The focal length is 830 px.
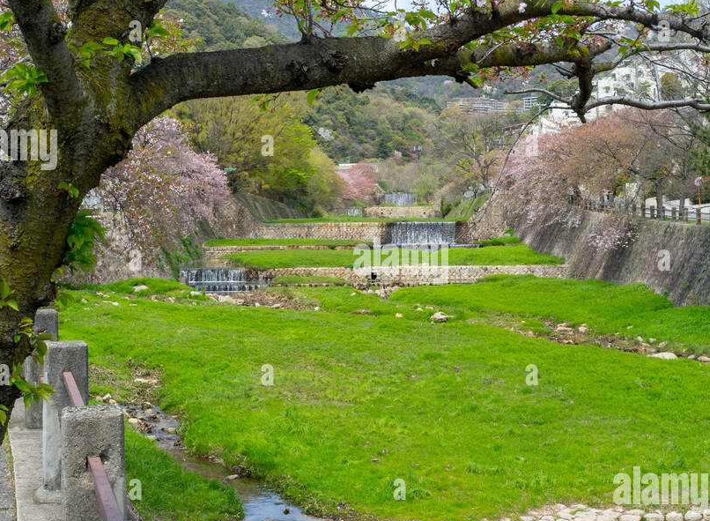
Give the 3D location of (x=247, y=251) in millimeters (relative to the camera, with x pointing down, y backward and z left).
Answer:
(-433, -43641, 5577)

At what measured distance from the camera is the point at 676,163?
32.4 meters

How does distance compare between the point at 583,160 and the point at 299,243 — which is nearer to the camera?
the point at 583,160

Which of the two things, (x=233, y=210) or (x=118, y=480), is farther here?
(x=233, y=210)

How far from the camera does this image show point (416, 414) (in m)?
14.2

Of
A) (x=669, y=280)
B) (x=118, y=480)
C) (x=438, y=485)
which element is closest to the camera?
(x=118, y=480)

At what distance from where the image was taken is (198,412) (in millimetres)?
14478

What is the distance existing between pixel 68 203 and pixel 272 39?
7873 cm

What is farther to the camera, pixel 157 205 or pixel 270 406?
pixel 157 205

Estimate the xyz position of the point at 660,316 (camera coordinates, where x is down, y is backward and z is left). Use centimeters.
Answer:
(170, -2500, -936)

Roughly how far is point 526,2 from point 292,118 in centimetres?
5294

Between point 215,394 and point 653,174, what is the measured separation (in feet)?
79.7

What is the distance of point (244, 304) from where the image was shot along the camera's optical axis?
101 ft

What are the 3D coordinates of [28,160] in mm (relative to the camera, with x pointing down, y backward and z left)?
(-464, -4030, 1529)

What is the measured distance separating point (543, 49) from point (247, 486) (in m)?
8.13

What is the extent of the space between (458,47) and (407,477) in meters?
7.63

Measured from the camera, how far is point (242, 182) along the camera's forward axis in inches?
2157

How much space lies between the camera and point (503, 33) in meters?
5.37

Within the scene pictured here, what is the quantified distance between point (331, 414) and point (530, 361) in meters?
6.01

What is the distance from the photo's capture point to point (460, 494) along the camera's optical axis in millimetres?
10597

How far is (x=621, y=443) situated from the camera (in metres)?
12.4

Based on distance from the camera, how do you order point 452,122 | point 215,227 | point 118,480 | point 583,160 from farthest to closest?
point 452,122 → point 215,227 → point 583,160 → point 118,480

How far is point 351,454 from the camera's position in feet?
39.5
